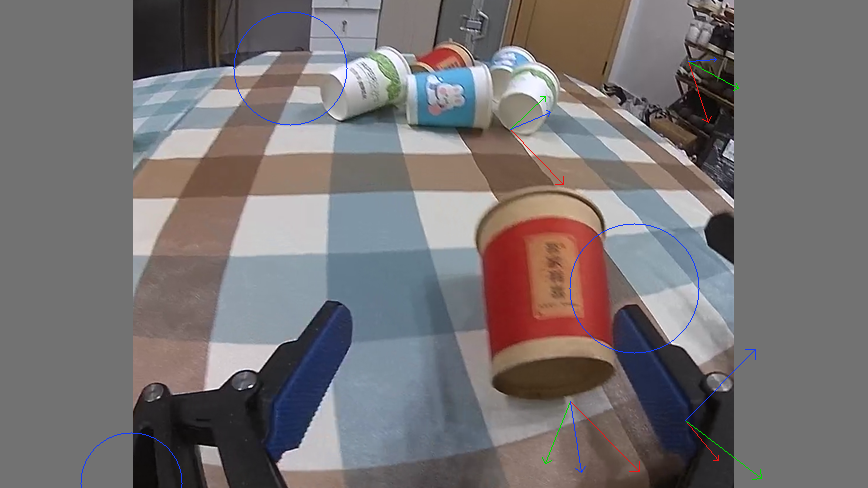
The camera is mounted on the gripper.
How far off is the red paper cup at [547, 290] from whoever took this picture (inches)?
5.2 inches
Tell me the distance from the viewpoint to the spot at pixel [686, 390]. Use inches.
2.5 inches
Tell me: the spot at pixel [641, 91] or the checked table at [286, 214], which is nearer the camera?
the checked table at [286, 214]
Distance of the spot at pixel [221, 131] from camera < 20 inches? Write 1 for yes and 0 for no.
1
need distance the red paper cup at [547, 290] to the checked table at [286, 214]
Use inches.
7.4 inches
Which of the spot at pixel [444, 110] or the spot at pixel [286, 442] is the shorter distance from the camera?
the spot at pixel [286, 442]
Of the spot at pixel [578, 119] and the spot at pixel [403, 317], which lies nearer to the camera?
the spot at pixel [403, 317]
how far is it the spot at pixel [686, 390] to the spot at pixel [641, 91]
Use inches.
113.3 inches
